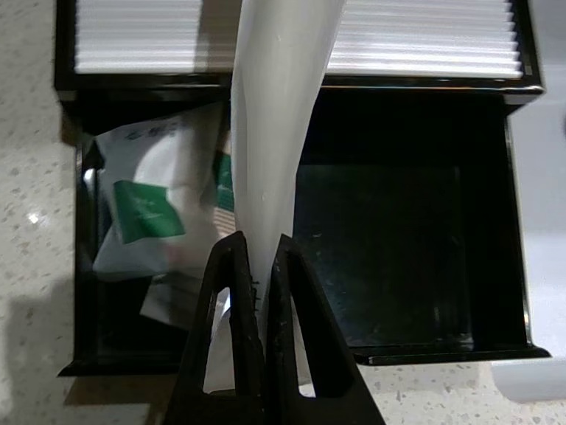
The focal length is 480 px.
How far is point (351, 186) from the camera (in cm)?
26.3
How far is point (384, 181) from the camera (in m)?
0.264
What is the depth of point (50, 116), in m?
0.266
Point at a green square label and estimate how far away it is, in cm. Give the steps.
Location: (148, 218)
Endpoints: (144, 184), (153, 237)
Apparent size = √((153 - 144)² + (237 - 184)²) = 54 px
Real size ≈ 2.5 cm
Depth = focal length × real size / apparent size = 480 × 2.5 / 54 = 22.2 cm
